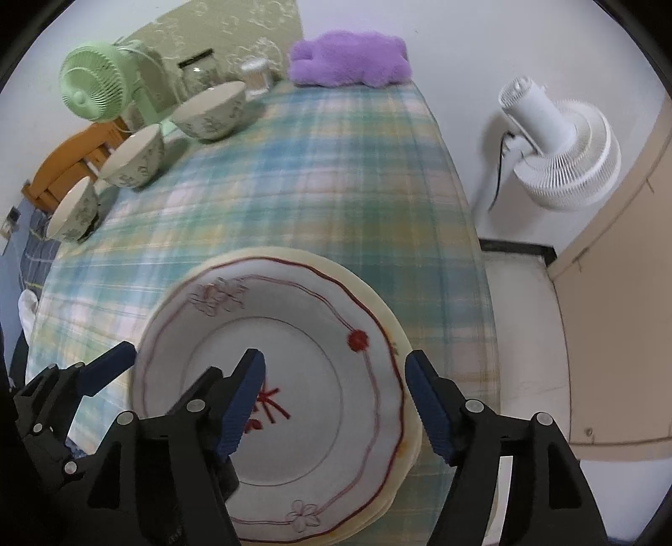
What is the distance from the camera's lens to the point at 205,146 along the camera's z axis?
326 mm

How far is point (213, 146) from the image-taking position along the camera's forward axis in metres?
0.32

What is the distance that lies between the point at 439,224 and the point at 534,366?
98.6cm

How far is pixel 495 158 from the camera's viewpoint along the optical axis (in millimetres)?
564

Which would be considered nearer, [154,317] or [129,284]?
[154,317]

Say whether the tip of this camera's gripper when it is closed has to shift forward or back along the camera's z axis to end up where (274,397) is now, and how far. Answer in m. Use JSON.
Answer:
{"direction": "forward", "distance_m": 0.020}

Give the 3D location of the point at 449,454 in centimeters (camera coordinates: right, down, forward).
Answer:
(3.6, 5.1, 6.2)

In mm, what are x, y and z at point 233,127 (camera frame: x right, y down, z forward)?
(-155, -246, 321)

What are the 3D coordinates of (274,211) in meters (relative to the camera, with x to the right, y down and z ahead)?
(-0.060, -0.076, 0.246)

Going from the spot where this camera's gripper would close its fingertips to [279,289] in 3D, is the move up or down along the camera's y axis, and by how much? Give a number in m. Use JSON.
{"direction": "up", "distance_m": 0.035}

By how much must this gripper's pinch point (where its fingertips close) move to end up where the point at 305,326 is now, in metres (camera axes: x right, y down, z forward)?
(-0.018, -0.013, 0.030)

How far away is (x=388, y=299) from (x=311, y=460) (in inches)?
5.01

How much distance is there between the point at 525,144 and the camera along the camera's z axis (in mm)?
349

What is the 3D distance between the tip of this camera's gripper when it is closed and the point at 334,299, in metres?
0.03

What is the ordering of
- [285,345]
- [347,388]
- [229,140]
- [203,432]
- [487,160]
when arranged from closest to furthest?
[203,432] < [347,388] < [285,345] < [229,140] < [487,160]

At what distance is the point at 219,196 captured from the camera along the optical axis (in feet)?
0.88

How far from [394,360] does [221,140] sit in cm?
38.8

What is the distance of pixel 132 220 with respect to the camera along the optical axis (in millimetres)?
276

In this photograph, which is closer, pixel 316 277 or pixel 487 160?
pixel 316 277

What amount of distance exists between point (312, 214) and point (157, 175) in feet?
0.96

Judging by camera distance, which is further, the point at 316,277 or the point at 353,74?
the point at 353,74

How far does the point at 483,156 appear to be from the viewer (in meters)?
0.57

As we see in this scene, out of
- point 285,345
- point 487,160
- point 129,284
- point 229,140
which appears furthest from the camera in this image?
point 487,160

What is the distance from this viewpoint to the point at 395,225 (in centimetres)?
22.5

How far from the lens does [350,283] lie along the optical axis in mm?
152

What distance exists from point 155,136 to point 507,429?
17.63 inches

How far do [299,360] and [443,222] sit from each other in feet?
0.58
